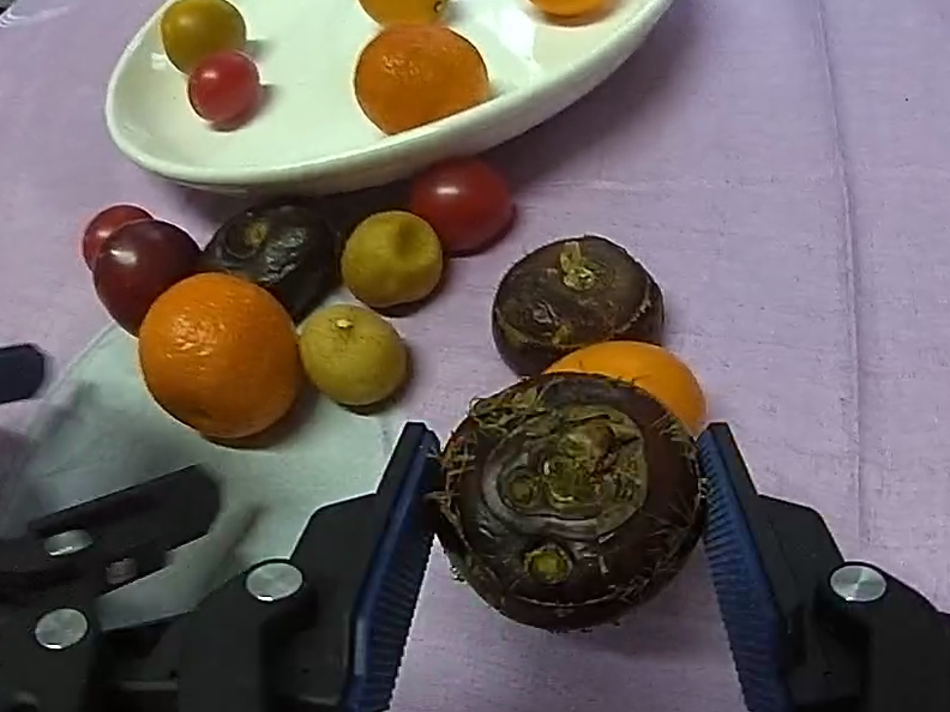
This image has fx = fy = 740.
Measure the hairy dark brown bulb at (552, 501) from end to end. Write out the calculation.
Physical span ≈ 4.1 cm
Edge pixels: (438, 511), (701, 488)
Span in the image = √((701 - 438)² + (511 - 488)²) = 264 px
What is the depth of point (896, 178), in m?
0.210
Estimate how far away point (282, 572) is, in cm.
7.7
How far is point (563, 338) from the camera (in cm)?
17.2
